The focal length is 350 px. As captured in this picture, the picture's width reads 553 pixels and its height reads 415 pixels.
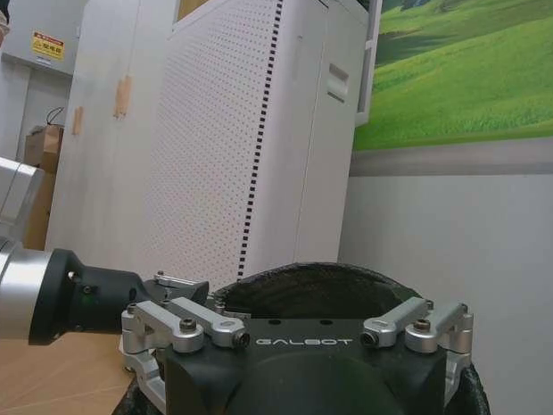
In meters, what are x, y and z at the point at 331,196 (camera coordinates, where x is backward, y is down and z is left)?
(-0.819, -0.025, -0.127)

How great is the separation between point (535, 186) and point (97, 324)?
35.28 inches

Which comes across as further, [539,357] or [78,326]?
[539,357]

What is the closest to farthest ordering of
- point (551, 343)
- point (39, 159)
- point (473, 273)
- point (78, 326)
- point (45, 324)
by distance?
point (45, 324)
point (78, 326)
point (551, 343)
point (473, 273)
point (39, 159)

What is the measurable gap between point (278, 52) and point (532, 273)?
2.377 feet

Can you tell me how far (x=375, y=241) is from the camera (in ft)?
3.49

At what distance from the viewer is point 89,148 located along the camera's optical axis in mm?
1754

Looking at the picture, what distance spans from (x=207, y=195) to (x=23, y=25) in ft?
8.79

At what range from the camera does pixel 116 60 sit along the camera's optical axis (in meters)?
1.59

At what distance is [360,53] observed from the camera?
33.90 inches

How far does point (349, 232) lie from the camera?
113.7cm

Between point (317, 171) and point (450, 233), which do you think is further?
point (450, 233)

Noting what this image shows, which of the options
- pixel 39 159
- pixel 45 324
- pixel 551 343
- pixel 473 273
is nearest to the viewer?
pixel 45 324

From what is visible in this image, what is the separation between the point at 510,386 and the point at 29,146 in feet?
9.97

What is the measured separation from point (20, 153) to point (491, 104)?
3103mm

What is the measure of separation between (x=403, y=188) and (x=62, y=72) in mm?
2789

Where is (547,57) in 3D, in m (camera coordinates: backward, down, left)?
(-0.794, -0.342, -0.618)

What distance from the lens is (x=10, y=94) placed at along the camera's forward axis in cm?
258.9

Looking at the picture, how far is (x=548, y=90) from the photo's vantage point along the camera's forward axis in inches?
30.83

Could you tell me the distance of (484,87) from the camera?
885 mm

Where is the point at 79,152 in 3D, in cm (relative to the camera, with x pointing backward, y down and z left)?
(-189.2, -30.4, 108.0)

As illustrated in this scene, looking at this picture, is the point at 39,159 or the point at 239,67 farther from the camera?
the point at 39,159

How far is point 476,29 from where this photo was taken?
3.012 feet
